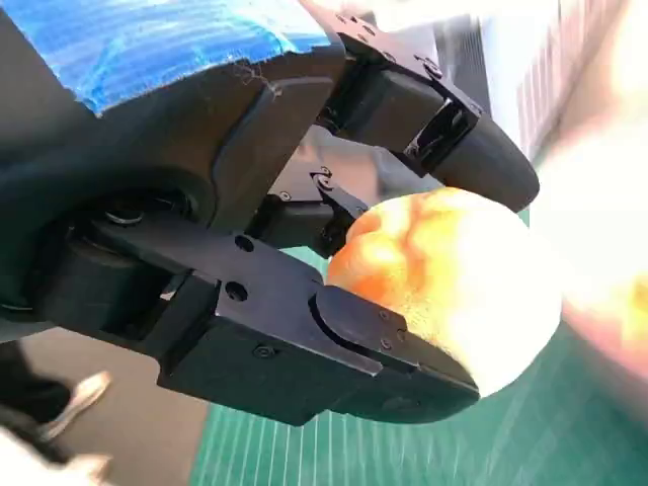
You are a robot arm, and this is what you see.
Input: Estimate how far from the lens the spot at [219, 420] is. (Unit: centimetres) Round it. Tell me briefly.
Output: Measured from the camera, the spot at [219, 420] is 30 cm away.
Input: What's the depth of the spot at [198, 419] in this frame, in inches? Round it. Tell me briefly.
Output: The spot at [198, 419] sits 12 in from the camera.
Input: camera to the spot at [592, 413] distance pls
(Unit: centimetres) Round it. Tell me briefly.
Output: Along the camera's viewing axis, the spot at [592, 413] is 22 cm out.
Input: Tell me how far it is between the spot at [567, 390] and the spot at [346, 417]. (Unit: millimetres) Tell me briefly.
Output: The spot at [567, 390] and the spot at [346, 417] are 139 mm apart.
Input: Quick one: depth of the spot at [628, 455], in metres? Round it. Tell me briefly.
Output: The estimated depth of the spot at [628, 455] from the camera is 0.20 m.
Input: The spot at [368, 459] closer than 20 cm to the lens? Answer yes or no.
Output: no
